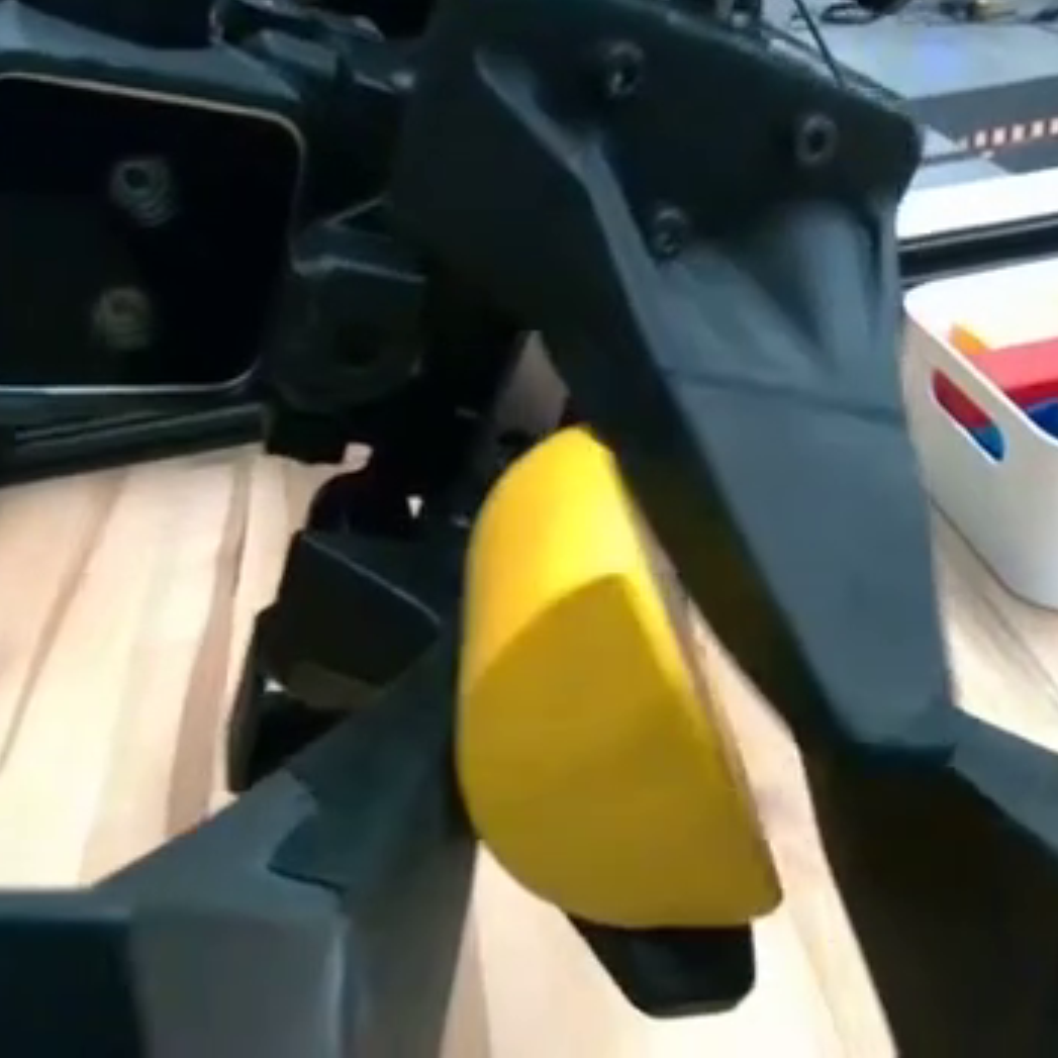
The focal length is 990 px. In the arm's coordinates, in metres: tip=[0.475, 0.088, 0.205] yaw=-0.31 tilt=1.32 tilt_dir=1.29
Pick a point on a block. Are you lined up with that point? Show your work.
Block: at (589, 680)
Where the gripper would land if lowered straight down: (653, 685)
Gap right in the image ≈ -0.005 m
Gap up in the image ≈ -0.023 m
Image right, in the arm's axes = (cos(yaw), sin(yaw)) = (cos(-0.31), sin(-0.31)) = (0.952, -0.305)
Image up, in the arm's axes = (-sin(yaw), cos(yaw)) = (0.305, 0.952)
Move = gap right × image right + gap up × image up = -0.005 × (0.952, -0.305) + (-0.023) × (0.305, 0.952) = (-0.012, -0.020) m
New position = tip + move = (0.475, 0.088) + (-0.012, -0.020) = (0.463, 0.068) m
Distance to move = √((-0.012)² + (-0.020)²) = 0.023 m
Lined up (within 0.02 m)? 0.023 ≥ 0.02, so no
